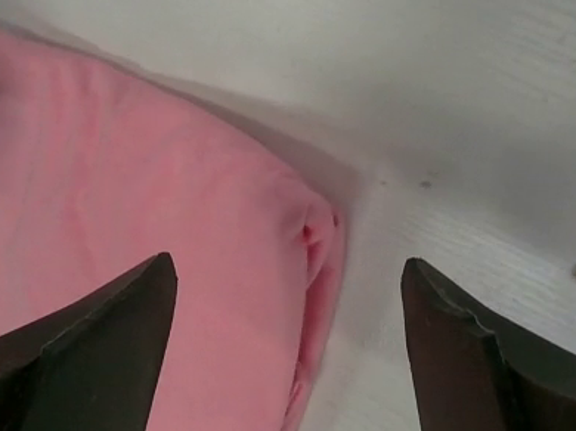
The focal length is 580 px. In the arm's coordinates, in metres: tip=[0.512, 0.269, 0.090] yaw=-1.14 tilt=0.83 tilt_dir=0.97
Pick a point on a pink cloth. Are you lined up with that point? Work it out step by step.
Pink cloth: at (77, 171)
Going straight down, the gripper lands at: (384, 222)
Error right in the image ≈ -0.131 m
Error up in the image ≈ 0.011 m
Image right, in the arm's axes = (cos(yaw), sin(yaw)) = (cos(-1.14), sin(-1.14)) = (0.418, -0.909)
Image up, in the arm's axes = (-sin(yaw), cos(yaw)) = (0.909, 0.418)
Move = error right * image right + error up * image up = -0.131 * (0.418, -0.909) + 0.011 * (0.909, 0.418) = (-0.045, 0.124) m
Goal = tip + move = (0.512, 0.269) + (-0.045, 0.124) = (0.467, 0.393) m
Length of the move = sqrt((-0.045)^2 + 0.124^2) = 0.132 m
Lined up (within 0.02 m)? 0.132 >= 0.02, so no
